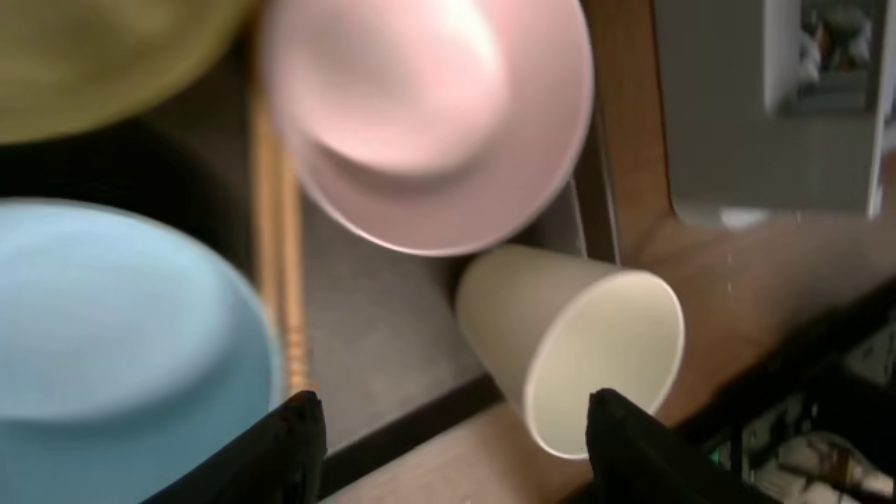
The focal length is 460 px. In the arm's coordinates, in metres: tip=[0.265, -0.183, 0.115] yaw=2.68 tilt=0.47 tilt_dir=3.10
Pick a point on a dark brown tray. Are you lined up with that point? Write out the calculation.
Dark brown tray: pixel (363, 336)
Where the gripper would land: (333, 261)
Error right in the picture: about 0.012 m
Error up in the picture: about -0.038 m
Picture right, in the arm's axes = (cos(yaw), sin(yaw)) = (cos(2.68), sin(2.68)) = (-0.895, 0.445)
Picture up, in the arm's axes = (-sin(yaw), cos(yaw)) = (-0.445, -0.895)
Move = error right * picture right + error up * picture up = 0.012 * (-0.895, 0.445) + (-0.038) * (-0.445, -0.895) = (0.006, 0.039) m
New position = tip + move = (0.265, -0.183) + (0.006, 0.039) = (0.271, -0.144) m
Distance to move = sqrt(0.006^2 + 0.039^2) = 0.039 m
Lined up (within 0.02 m)? 0.039 >= 0.02, so no
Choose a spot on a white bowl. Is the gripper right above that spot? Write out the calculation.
White bowl: pixel (426, 114)
Where the gripper would land: (333, 261)
Error right in the picture: about 0.044 m
Error up in the picture: about 0.064 m
Picture right, in the arm's axes = (cos(yaw), sin(yaw)) = (cos(2.68), sin(2.68)) = (-0.895, 0.445)
Picture up, in the arm's axes = (-sin(yaw), cos(yaw)) = (-0.445, -0.895)
Move = error right * picture right + error up * picture up = 0.044 * (-0.895, 0.445) + 0.064 * (-0.445, -0.895) = (-0.068, -0.038) m
New position = tip + move = (0.265, -0.183) + (-0.068, -0.038) = (0.197, -0.221) m
Distance to move = sqrt((-0.068)^2 + (-0.038)^2) = 0.078 m
Lined up (within 0.02 m)? 0.078 >= 0.02, so no
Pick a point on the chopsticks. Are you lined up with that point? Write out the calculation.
Chopsticks: pixel (273, 252)
Where the gripper would land: (333, 261)
Error right in the picture: about -0.025 m
Error up in the picture: about 0.007 m
Picture right, in the arm's axes = (cos(yaw), sin(yaw)) = (cos(2.68), sin(2.68)) = (-0.895, 0.445)
Picture up, in the arm's axes = (-sin(yaw), cos(yaw)) = (-0.445, -0.895)
Move = error right * picture right + error up * picture up = -0.025 * (-0.895, 0.445) + 0.007 * (-0.445, -0.895) = (0.019, -0.017) m
New position = tip + move = (0.265, -0.183) + (0.019, -0.017) = (0.284, -0.200) m
Distance to move = sqrt(0.019^2 + (-0.017)^2) = 0.025 m
Lined up (within 0.02 m)? 0.025 >= 0.02, so no
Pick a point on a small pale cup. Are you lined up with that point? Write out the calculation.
Small pale cup: pixel (574, 349)
Where the gripper would land: (333, 261)
Error right in the picture: about 0.098 m
Error up in the picture: about -0.040 m
Picture right, in the arm's axes = (cos(yaw), sin(yaw)) = (cos(2.68), sin(2.68)) = (-0.895, 0.445)
Picture up, in the arm's axes = (-sin(yaw), cos(yaw)) = (-0.445, -0.895)
Move = error right * picture right + error up * picture up = 0.098 * (-0.895, 0.445) + (-0.040) * (-0.445, -0.895) = (-0.070, 0.079) m
New position = tip + move = (0.265, -0.183) + (-0.070, 0.079) = (0.195, -0.104) m
Distance to move = sqrt((-0.070)^2 + 0.079^2) = 0.106 m
Lined up (within 0.02 m)? 0.106 >= 0.02, so no
